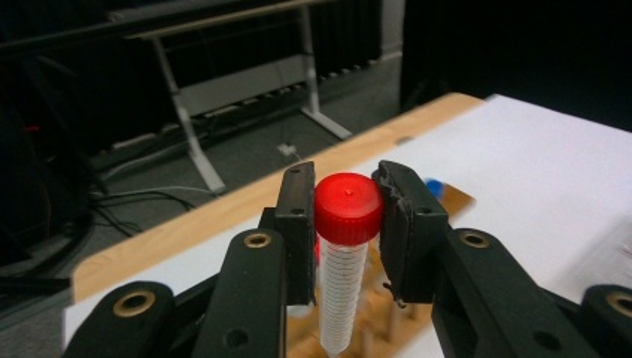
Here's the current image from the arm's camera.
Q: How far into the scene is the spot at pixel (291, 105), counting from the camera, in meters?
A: In camera coordinates, the spot at pixel (291, 105) has a depth of 2.215 m.
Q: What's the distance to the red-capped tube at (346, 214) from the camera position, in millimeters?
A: Seen from the camera, the red-capped tube at (346, 214) lies at a depth of 93 mm.
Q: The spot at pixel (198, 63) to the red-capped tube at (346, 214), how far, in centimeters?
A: Taking depth into account, the spot at pixel (198, 63) and the red-capped tube at (346, 214) are 189.5 cm apart.
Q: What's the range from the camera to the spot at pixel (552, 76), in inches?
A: From the viewpoint of this photo, the spot at pixel (552, 76) is 38.7 in away.
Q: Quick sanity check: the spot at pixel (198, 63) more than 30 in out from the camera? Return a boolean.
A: true
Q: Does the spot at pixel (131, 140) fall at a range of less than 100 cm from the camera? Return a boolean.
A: false
